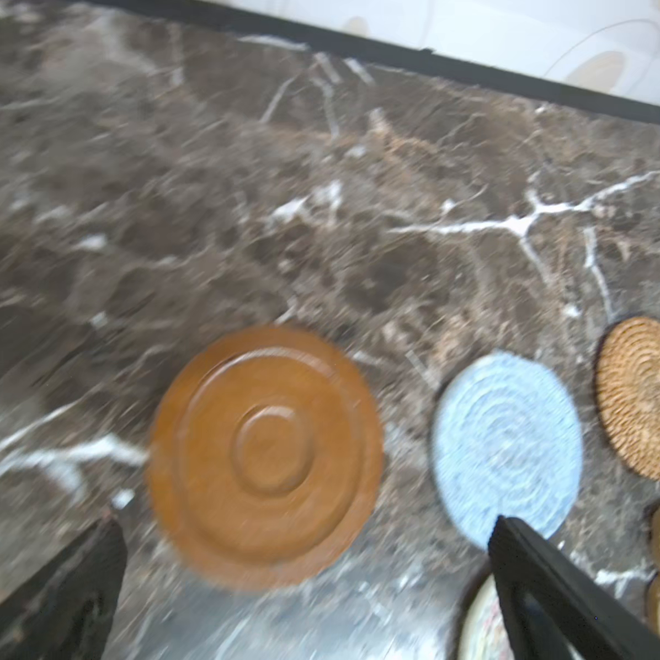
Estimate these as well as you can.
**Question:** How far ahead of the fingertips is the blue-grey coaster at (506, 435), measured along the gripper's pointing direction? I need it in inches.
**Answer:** 4.1 inches.

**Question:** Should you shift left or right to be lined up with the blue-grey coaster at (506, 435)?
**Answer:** Right, I think.

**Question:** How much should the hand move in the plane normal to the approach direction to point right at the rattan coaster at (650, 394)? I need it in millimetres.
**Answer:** Aligning the claw with the rattan coaster at (650, 394) in the end effector's frame takes 243 millimetres to the right and 69 millimetres down.

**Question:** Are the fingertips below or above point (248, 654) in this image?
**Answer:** The fingertips appear above point (248, 654) in the image.

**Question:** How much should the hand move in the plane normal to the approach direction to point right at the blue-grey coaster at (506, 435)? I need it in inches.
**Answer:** Move 4.6 inches to the right and 2.5 inches down.

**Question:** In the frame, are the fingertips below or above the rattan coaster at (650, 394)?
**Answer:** The fingertips appear below the rattan coaster at (650, 394) in the frame.

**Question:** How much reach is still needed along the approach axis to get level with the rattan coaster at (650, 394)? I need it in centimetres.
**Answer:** The rattan coaster at (650, 394) is 15.2 centimetres ahead.

